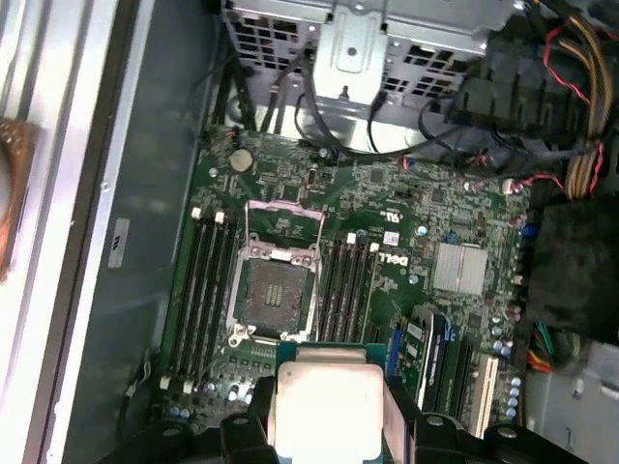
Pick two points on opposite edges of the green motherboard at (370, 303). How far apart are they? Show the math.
True size ≈ 30.7 cm
Endpoints: (176, 274), (513, 325)
Size in the image = √((513 - 176)² + (325 - 274)²) = 341 px
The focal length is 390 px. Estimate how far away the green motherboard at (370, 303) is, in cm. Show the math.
Depth = focal length × true size / size in the image = 390 × 30.7 / 341 = 35.1 cm
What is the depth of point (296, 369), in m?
0.15
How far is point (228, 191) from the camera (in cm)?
34.8
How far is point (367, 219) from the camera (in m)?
0.35
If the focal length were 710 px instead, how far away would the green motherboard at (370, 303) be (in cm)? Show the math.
Depth = focal length × true size / size in the image = 710 × 30.7 / 341 = 63.9 cm
